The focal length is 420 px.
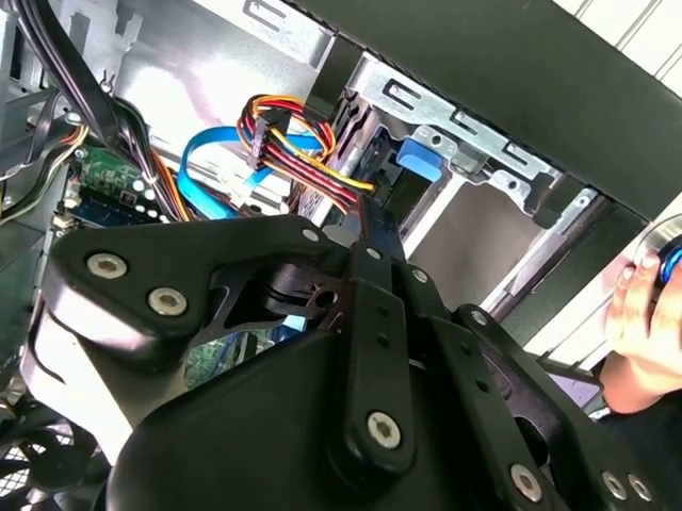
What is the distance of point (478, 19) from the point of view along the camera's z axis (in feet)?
0.38

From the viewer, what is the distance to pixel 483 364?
0.09 metres

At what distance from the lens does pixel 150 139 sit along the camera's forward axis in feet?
1.00

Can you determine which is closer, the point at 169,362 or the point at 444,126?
the point at 169,362

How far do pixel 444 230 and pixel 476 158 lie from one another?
0.13 metres

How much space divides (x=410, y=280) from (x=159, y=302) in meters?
0.07

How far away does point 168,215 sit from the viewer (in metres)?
0.27

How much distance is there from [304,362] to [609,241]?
132mm

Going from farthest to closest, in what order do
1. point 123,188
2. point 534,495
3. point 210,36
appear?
point 123,188, point 210,36, point 534,495

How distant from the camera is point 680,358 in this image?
34.3 centimetres

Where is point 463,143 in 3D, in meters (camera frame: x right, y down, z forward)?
(0.045, -0.040, 0.155)

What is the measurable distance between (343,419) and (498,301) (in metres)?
0.13

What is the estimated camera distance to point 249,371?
0.07 metres

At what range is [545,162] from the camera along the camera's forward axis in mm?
144

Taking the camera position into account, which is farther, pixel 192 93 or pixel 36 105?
pixel 192 93

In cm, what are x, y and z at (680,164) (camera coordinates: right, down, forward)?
(11.5, -3.0, 14.1)

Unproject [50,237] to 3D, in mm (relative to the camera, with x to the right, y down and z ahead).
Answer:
(-229, -11, 332)

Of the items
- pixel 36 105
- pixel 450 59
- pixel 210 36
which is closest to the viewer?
pixel 450 59

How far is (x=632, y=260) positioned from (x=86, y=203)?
448 millimetres

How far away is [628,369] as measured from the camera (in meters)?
0.41

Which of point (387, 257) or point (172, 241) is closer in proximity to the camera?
point (172, 241)

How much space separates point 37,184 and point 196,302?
29.9cm

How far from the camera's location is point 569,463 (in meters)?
0.09
